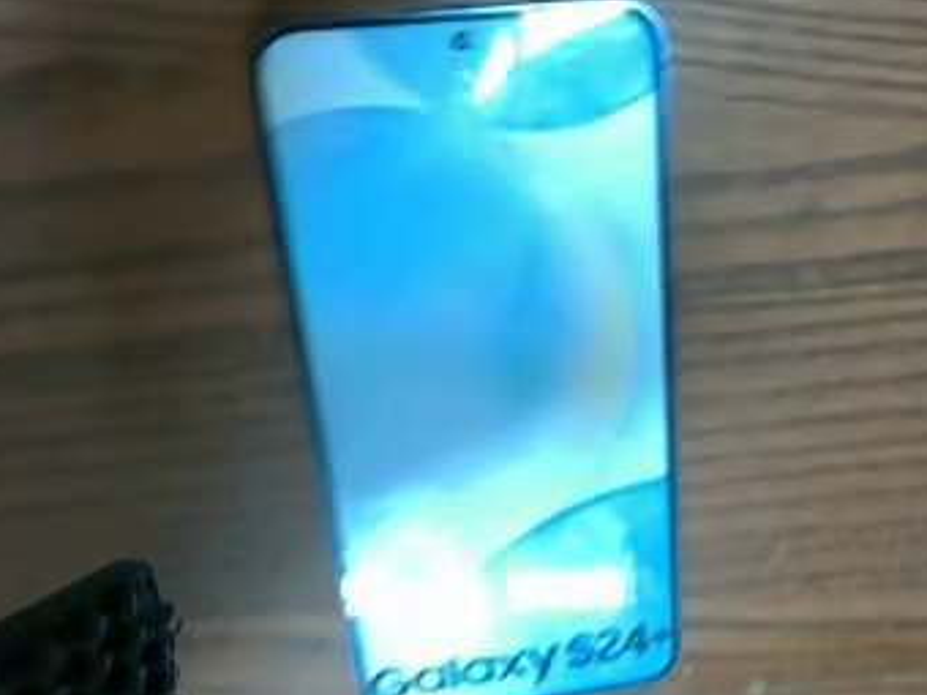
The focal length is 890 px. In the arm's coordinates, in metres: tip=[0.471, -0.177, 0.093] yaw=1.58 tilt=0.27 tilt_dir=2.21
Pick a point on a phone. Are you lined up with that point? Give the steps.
Phone: at (464, 124)
Where the gripper would land: (495, 342)
Gap right in the image ≈ -0.005 m
Gap up in the image ≈ 0.043 m
Image right, in the arm's axes = (cos(yaw), sin(yaw)) = (cos(1.58), sin(1.58)) = (-0.009, 1.000)
Image up, in the arm's axes = (-sin(yaw), cos(yaw)) = (-1.000, -0.009)
Move = gap right × image right + gap up × image up = -0.005 × (-0.009, 1.000) + 0.043 × (-1.000, -0.009) = (-0.043, -0.005) m
New position = tip + move = (0.471, -0.177) + (-0.043, -0.005) = (0.428, -0.182) m
Distance to move = √((-0.043)² + (-0.005)²) = 0.043 m
Lined up (within 0.02 m)? 0.043 ≥ 0.02, so no
